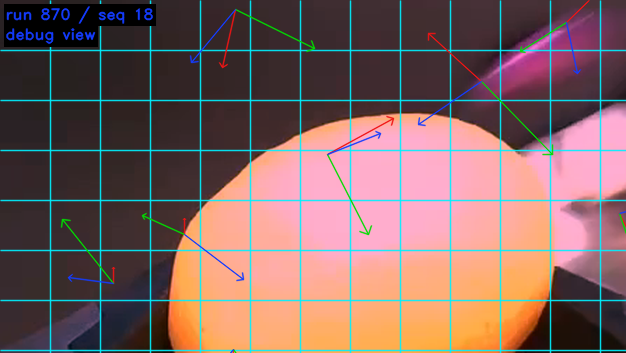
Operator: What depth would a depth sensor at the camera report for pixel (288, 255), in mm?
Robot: Pixel (288, 255) sits about 65 mm away.
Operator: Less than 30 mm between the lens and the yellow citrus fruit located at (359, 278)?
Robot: no
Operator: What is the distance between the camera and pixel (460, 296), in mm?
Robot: Its depth is about 65 mm.
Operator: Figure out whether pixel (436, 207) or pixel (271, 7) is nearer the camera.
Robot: The nearer one is pixel (436, 207).
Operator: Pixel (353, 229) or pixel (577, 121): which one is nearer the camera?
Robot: Pixel (353, 229), I think.
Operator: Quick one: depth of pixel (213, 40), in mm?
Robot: It's 181 mm away.
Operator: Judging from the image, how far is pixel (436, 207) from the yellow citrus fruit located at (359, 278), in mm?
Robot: Around 16 mm, point to point.
